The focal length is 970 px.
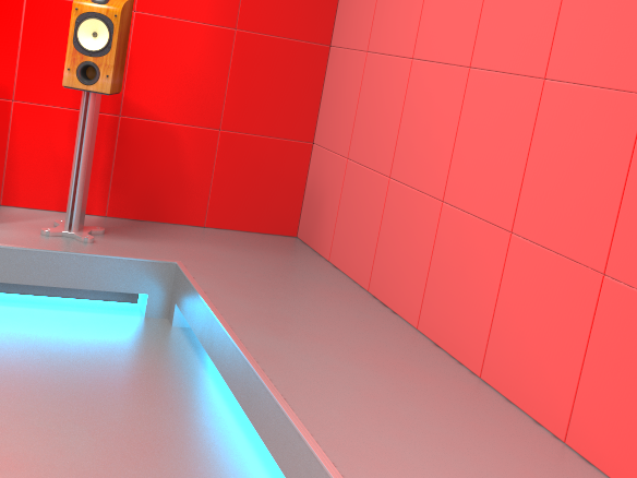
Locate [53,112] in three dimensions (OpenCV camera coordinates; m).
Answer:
(-1.25, -0.59, 4.52)

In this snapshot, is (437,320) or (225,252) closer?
(437,320)

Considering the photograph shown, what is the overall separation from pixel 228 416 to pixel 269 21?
2281 mm

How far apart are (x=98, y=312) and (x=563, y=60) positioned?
7.05 feet

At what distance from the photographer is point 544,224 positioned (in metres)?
2.98

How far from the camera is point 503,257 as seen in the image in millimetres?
3181

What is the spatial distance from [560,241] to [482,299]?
46 centimetres

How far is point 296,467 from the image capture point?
2.52 metres

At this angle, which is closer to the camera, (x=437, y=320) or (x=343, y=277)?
(x=437, y=320)

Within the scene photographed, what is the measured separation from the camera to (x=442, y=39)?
3740 millimetres

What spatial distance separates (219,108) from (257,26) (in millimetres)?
443

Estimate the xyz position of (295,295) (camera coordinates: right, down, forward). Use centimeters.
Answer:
(-9, 23, 389)

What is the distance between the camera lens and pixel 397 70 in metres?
4.10

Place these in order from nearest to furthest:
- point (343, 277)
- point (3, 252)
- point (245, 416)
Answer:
point (245, 416) → point (3, 252) → point (343, 277)

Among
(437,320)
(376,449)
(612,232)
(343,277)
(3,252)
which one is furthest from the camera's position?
(343,277)

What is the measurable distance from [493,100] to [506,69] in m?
0.12

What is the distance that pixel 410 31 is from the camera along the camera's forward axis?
4016 mm

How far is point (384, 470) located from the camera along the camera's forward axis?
7.79ft

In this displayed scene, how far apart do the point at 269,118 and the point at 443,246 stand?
5.28ft

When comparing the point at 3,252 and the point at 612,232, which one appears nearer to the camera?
the point at 612,232

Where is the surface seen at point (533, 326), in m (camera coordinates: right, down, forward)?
(0.66, 0.27, 2.98)

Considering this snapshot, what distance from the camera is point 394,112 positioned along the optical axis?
4086mm

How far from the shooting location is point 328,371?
9.95 ft
